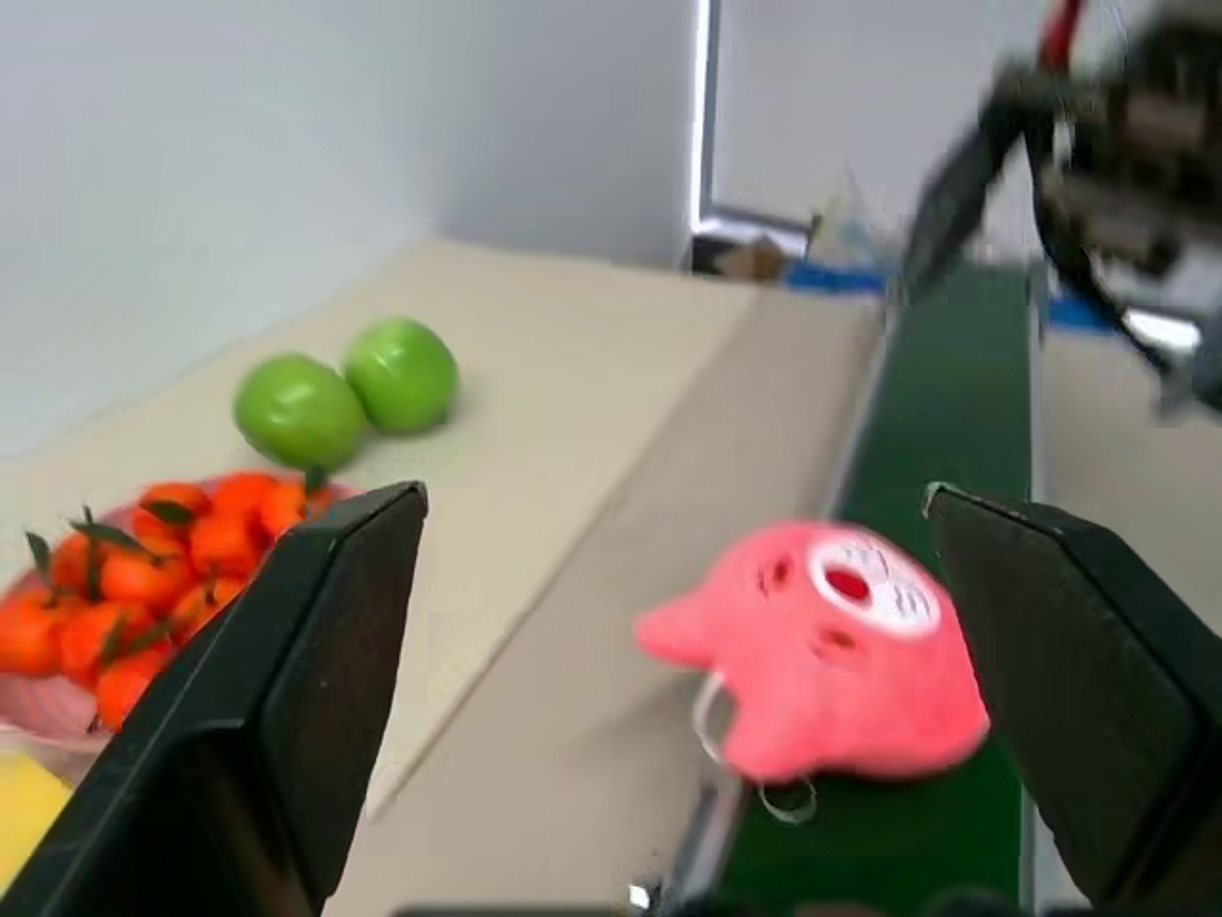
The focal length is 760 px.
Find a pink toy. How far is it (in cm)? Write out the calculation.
Pixel: (825, 631)
Edge pixels: (739, 543), (906, 776)
Size in the image = √((906 - 739)² + (776 - 543)²) = 287 px
Actual size ≈ 9.1 cm
Distance = focal length × actual size / size in the image = 760 × 9.1 / 287 = 24.1 cm
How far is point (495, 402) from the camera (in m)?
0.549
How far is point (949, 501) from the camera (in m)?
0.099
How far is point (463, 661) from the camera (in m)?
0.353
